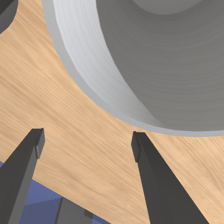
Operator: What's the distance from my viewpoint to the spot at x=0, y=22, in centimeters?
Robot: That's 11.1 centimeters.
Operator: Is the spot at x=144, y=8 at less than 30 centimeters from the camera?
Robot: Yes
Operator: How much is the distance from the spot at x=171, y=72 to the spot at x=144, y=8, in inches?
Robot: Estimated: 2.1 inches.
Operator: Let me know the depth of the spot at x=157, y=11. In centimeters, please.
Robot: It's 12.5 centimeters away.
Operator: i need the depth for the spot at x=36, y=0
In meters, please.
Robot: About 0.125 meters.
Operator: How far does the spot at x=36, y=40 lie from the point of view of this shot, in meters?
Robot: 0.143 meters.
